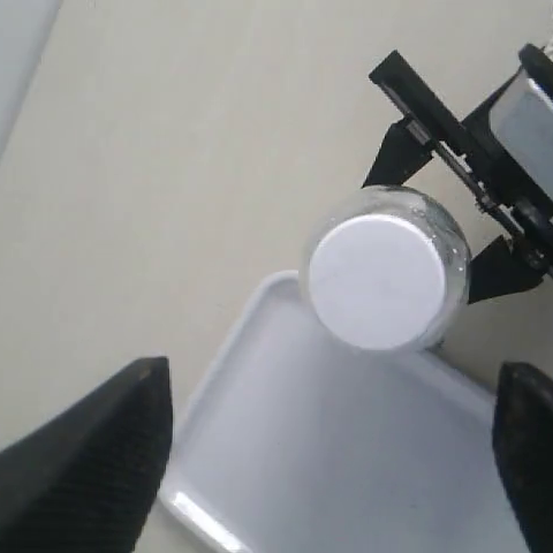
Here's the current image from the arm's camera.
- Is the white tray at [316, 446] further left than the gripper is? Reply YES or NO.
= YES
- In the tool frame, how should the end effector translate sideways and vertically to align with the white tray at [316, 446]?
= 0.013 m to the left / 0.186 m down
